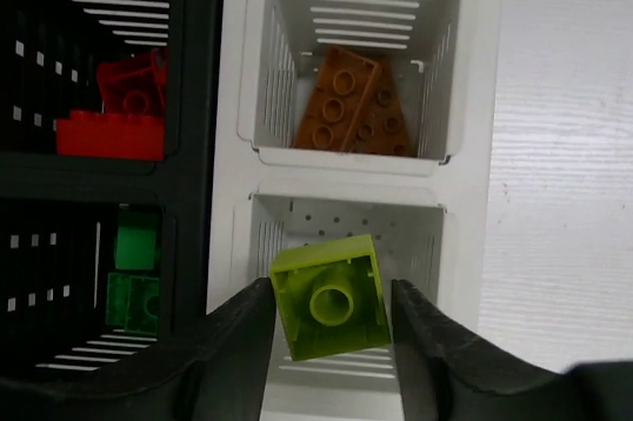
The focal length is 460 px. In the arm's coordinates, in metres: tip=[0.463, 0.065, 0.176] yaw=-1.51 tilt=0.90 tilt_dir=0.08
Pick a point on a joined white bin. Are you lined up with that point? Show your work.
Joined white bin: at (395, 12)
Where the gripper would land if lowered vertically: (330, 287)
Offset right in the picture: about 0.027 m
Offset up in the picture: about 0.121 m
Picture right, in the arm's axes = (cos(yaw), sin(yaw)) = (cos(-1.51), sin(-1.51)) = (0.061, -0.998)
Picture up, in the arm's axes = (-sin(yaw), cos(yaw)) = (0.998, 0.061)
Move = offset right * picture right + offset up * picture up = 0.027 * (0.061, -0.998) + 0.121 * (0.998, 0.061) = (0.122, -0.020) m
Target = tip + move = (0.463, 0.065) + (0.122, -0.020) = (0.585, 0.045) m
Distance to move = sqrt(0.122^2 + (-0.020)^2) = 0.124 m
Lined up (within 0.02 m)? 0.124 >= 0.02, so no
